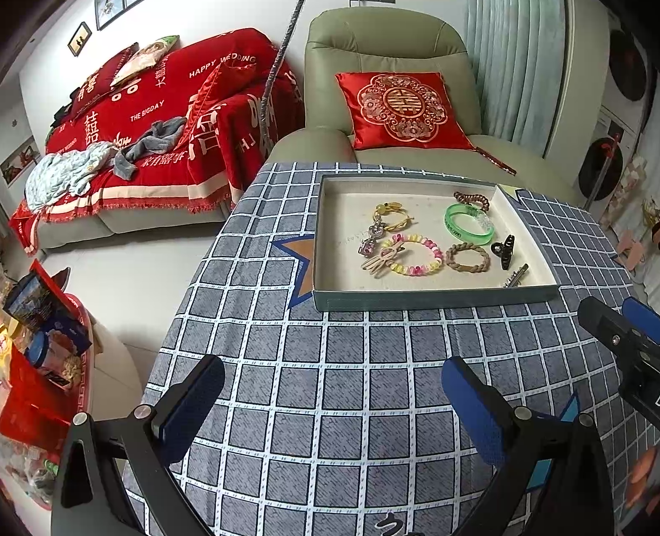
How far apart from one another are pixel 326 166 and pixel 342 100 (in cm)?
61.6

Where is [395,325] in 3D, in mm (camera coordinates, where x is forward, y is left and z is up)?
(238, -63, -54)

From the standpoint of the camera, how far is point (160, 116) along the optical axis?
1.088m

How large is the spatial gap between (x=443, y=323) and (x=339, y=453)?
15.5 centimetres

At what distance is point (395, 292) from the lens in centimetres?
22.3

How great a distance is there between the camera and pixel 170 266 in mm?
1049

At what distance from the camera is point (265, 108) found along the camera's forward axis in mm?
632

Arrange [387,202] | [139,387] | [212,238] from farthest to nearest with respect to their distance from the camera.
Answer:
[212,238]
[139,387]
[387,202]

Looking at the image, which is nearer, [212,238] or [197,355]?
[197,355]

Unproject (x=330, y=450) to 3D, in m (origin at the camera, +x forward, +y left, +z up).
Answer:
(0.167, 0.000, -0.142)

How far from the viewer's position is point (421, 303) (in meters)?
0.237

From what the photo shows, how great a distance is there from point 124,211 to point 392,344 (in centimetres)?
130.9

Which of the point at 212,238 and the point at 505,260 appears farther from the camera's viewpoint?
the point at 212,238

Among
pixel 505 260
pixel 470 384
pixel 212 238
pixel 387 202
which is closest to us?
pixel 470 384

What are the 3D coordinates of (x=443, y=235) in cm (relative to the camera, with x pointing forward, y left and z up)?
(31.1, -14.5, 4.3)

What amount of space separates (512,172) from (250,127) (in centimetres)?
82.8

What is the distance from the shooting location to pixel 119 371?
523 mm

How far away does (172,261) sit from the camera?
3.514 feet

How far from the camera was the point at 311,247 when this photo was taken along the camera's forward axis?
1.021ft

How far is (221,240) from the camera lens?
12.81 inches

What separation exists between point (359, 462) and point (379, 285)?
0.565ft

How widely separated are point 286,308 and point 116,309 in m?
1.173
